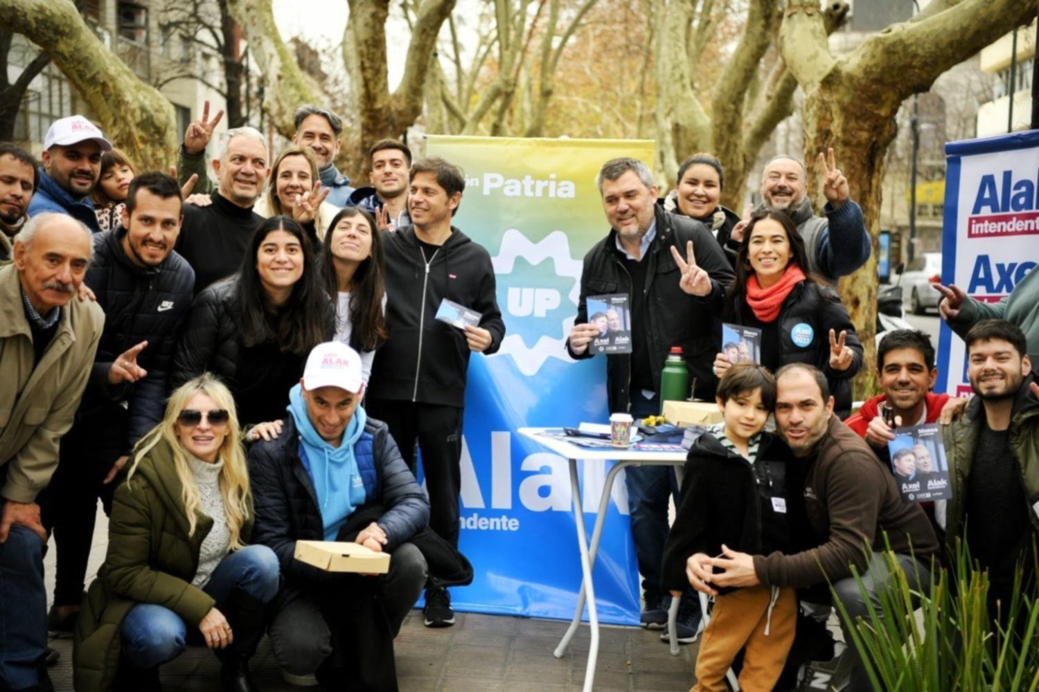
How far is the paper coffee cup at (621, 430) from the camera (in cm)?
493.8
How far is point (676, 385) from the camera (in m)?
5.51
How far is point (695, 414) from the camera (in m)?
5.13
